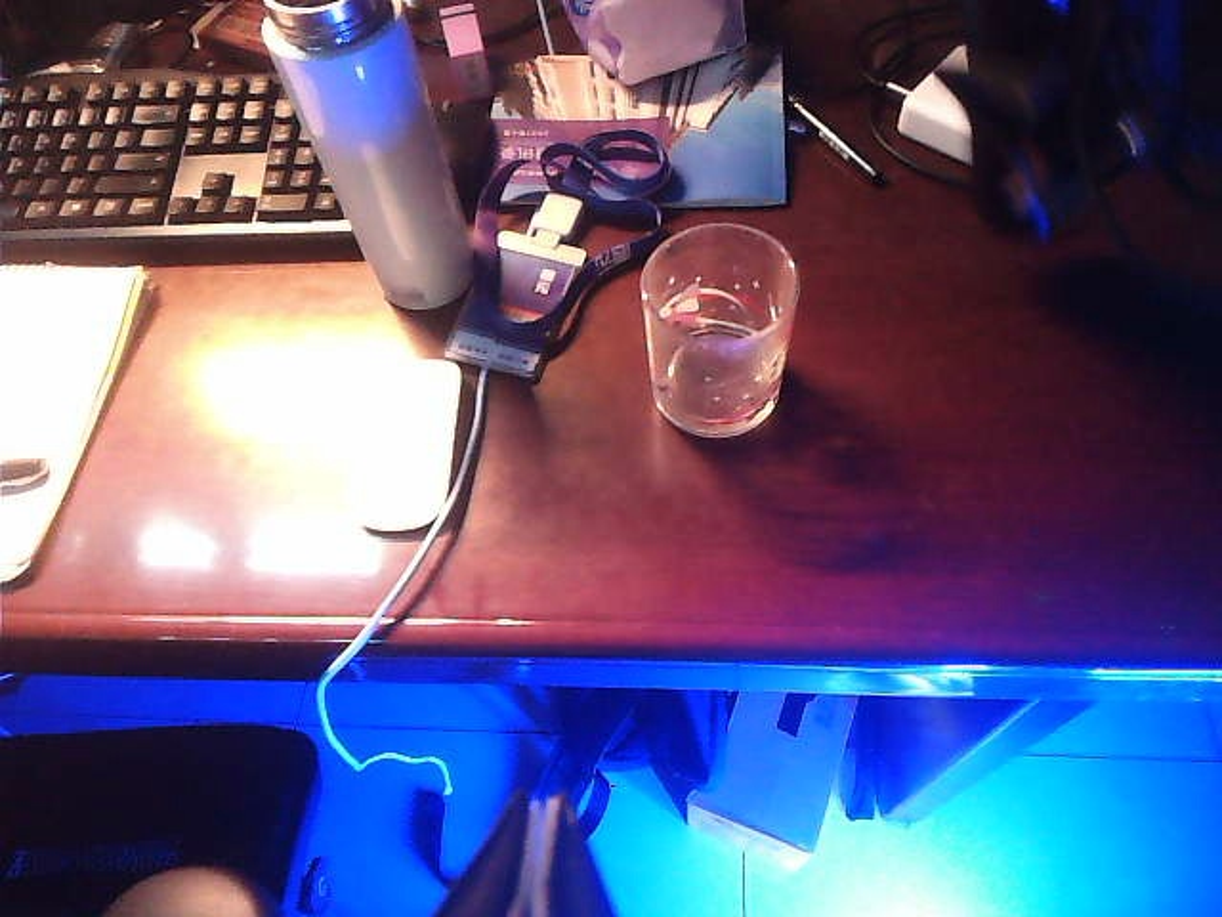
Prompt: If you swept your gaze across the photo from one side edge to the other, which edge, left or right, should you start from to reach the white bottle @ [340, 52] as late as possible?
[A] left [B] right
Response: [B] right

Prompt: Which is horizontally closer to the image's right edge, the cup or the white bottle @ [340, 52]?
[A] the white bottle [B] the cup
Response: [B] the cup

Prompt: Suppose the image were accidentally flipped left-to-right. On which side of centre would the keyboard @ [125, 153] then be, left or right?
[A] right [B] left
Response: [A] right

